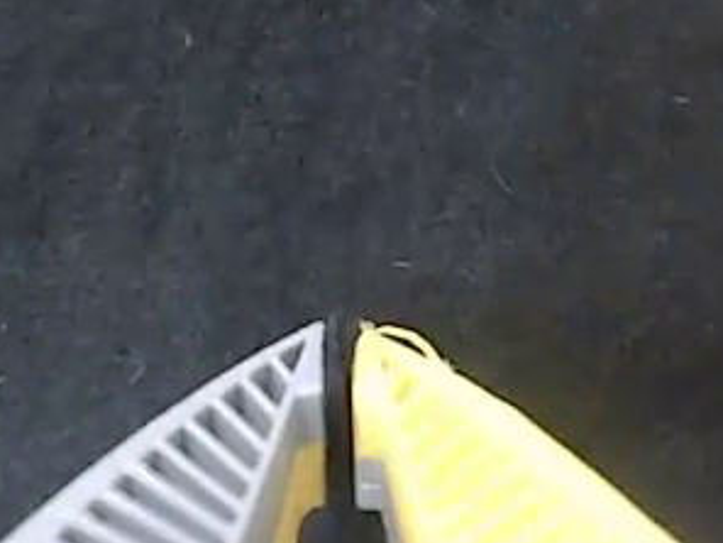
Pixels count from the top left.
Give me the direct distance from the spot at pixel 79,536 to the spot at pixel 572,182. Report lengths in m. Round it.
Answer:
approx. 0.08 m
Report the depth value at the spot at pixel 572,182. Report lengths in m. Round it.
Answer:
approx. 0.14 m
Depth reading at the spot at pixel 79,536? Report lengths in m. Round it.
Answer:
approx. 0.09 m
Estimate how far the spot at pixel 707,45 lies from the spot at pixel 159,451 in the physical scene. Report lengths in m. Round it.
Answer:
approx. 0.09 m
